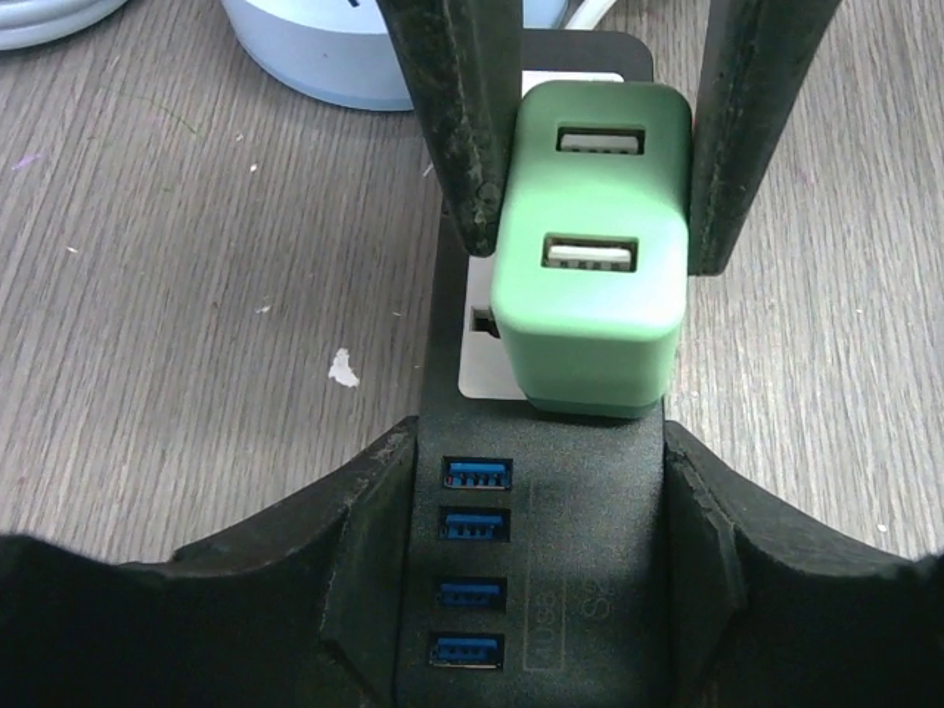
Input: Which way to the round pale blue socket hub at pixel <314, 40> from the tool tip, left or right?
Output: left
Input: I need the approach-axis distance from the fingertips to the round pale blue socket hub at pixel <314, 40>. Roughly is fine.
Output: 8 centimetres
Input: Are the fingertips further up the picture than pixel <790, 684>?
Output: yes
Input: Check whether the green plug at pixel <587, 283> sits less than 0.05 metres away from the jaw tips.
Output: no
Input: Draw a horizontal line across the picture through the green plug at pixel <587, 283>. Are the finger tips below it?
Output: yes
